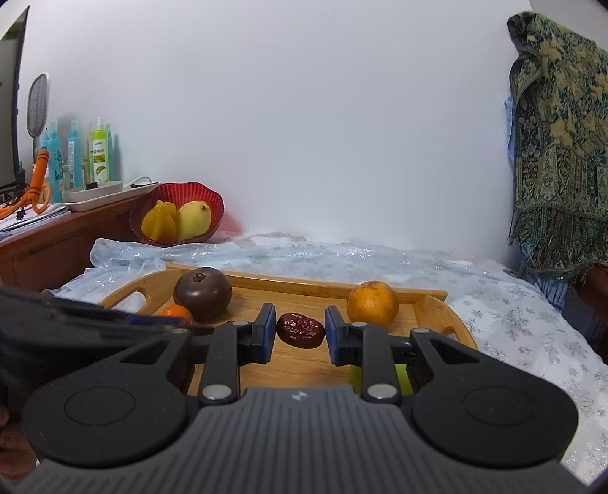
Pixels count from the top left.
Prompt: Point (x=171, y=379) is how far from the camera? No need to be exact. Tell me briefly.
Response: 6 cm.

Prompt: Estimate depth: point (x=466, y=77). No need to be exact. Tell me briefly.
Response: I'd estimate 50 cm.

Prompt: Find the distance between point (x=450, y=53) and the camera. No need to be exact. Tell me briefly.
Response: I'd say 48 cm.

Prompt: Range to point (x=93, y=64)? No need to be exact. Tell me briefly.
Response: Its depth is about 65 cm.

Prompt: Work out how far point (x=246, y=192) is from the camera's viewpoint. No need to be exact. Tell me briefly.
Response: Its depth is about 69 cm.

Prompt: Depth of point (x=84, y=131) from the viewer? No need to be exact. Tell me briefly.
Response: It's roughly 57 cm from the lens.

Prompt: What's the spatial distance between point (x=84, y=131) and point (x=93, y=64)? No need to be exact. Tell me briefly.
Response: Looks like 37 cm.

